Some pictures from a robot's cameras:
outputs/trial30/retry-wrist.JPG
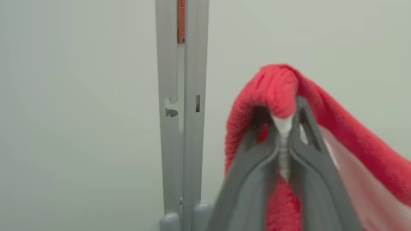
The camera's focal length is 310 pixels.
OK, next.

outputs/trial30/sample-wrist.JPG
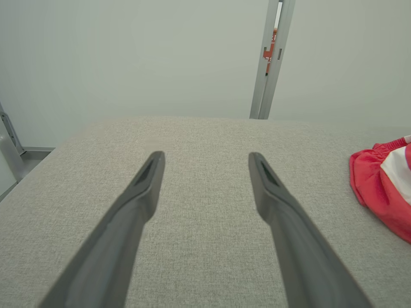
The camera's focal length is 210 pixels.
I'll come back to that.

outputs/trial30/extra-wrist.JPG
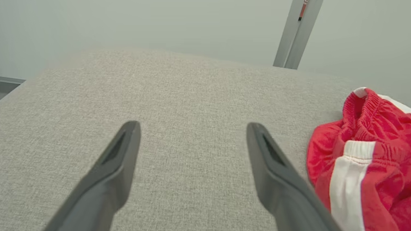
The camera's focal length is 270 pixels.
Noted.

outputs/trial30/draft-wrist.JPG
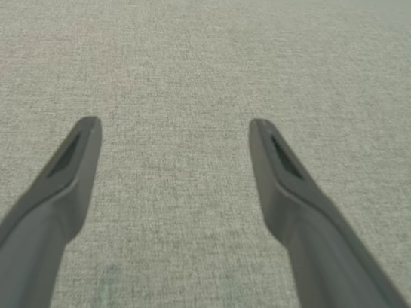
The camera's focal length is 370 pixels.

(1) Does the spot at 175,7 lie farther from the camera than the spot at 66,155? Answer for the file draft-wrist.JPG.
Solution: yes
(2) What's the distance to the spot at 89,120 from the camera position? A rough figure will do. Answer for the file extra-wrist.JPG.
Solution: 0.29 m
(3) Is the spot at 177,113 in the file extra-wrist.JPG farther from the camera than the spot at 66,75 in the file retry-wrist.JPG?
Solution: no
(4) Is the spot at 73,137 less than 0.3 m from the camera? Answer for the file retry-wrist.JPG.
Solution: no
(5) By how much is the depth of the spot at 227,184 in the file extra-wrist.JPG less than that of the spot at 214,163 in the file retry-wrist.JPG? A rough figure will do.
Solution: 0.43 m
